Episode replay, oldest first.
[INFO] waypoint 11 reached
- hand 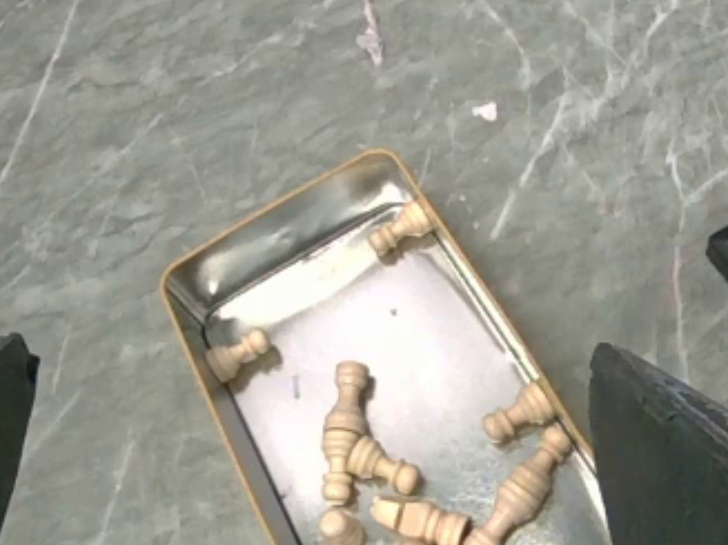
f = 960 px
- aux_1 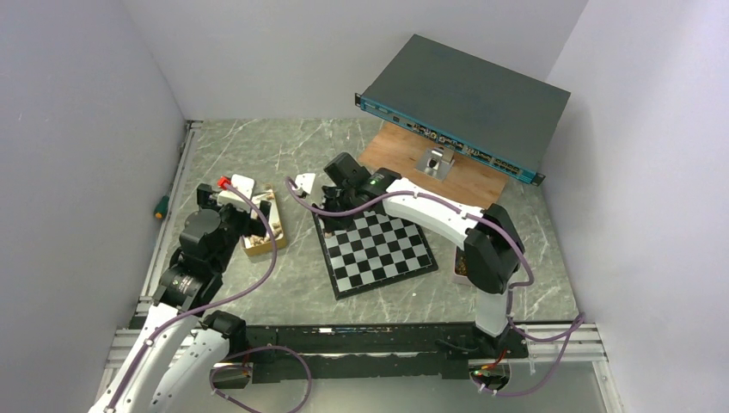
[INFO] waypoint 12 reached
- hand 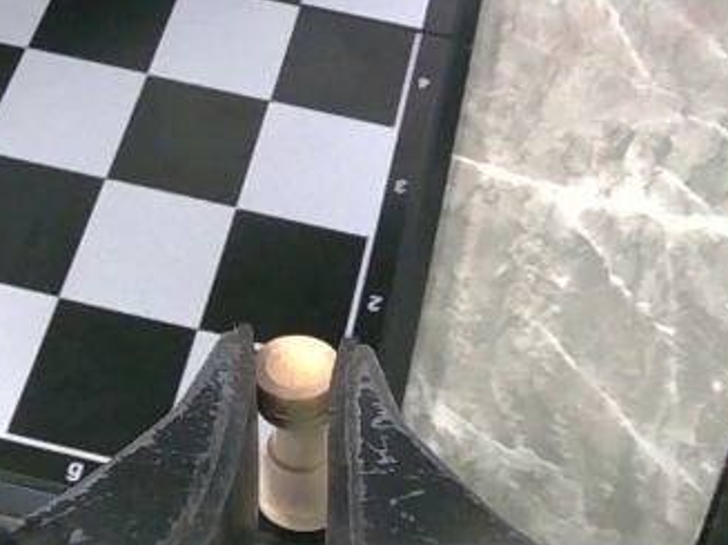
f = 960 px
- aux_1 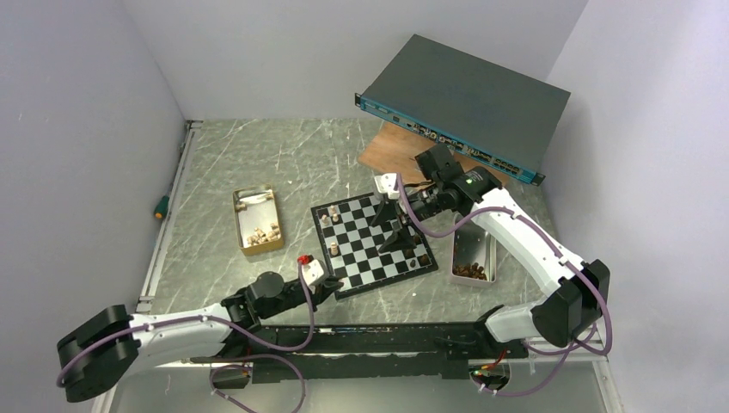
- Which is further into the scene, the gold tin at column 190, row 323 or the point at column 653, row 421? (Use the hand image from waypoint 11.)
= gold tin at column 190, row 323
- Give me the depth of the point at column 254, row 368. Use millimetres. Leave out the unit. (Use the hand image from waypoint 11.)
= 430
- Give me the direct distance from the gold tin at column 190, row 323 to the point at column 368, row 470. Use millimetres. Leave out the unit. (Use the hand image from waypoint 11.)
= 103
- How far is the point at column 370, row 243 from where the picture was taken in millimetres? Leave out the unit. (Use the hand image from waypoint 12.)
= 223
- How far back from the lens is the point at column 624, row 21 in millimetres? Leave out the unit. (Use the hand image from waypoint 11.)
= 465
